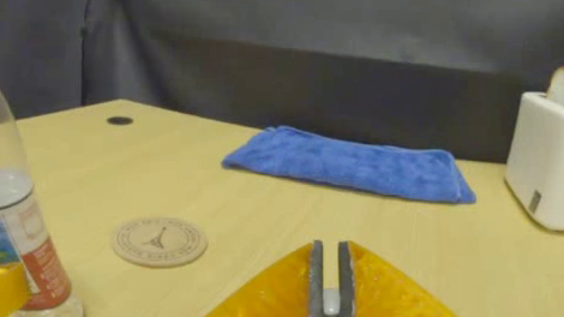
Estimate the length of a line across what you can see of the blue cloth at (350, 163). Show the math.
Actual size ~ 34.8 cm
Edge pixels: (239, 146), (465, 181)
Size in pixels = sqrt((465 - 239)**2 + (181 - 146)**2) = 229 px
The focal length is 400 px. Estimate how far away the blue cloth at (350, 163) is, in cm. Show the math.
Depth = focal length * actual size / size in pixels = 400 * 34.8 / 229 = 60.8 cm
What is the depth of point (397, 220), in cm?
43.7
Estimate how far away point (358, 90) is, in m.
0.751
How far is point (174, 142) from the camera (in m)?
0.644
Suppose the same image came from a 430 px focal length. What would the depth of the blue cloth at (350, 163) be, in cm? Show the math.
Depth = focal length * actual size / size in pixels = 430 * 34.8 / 229 = 65.3 cm
